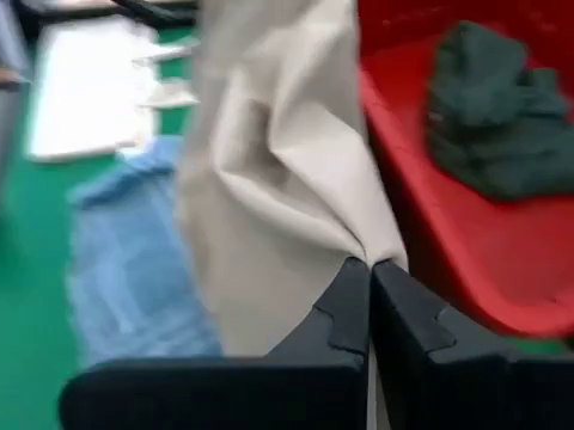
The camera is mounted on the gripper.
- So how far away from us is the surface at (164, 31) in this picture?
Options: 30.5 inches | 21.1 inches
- 30.5 inches
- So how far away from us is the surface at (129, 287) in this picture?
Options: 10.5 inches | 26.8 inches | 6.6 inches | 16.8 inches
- 16.8 inches
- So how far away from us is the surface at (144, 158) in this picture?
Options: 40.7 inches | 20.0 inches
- 20.0 inches
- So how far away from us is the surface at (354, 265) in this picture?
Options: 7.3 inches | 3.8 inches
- 3.8 inches
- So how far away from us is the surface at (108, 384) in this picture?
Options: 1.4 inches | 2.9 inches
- 1.4 inches
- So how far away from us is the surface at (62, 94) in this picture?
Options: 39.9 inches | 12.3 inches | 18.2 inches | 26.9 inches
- 26.9 inches
